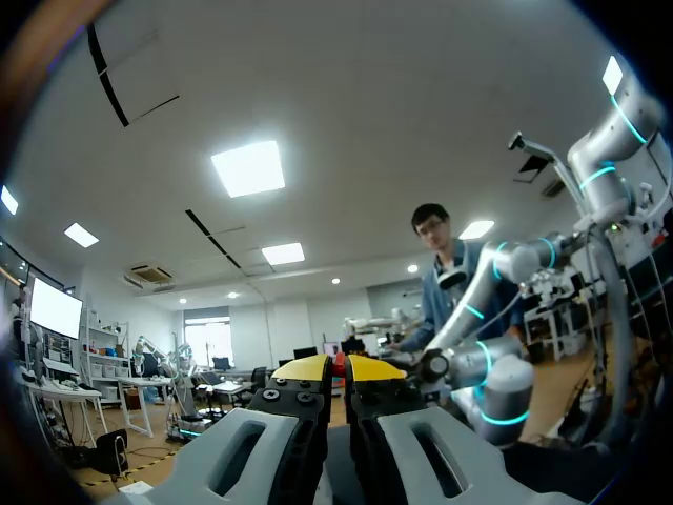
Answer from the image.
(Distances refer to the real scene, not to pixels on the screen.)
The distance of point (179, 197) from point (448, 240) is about 2.40 meters.
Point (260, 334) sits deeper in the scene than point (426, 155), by 2.83 meters.
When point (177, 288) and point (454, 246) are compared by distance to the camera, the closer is point (454, 246).
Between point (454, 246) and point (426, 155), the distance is 1.42 meters.
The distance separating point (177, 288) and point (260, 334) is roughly 2.21 meters.
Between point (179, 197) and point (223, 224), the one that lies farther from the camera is point (223, 224).
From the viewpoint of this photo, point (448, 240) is 1.05 meters away.
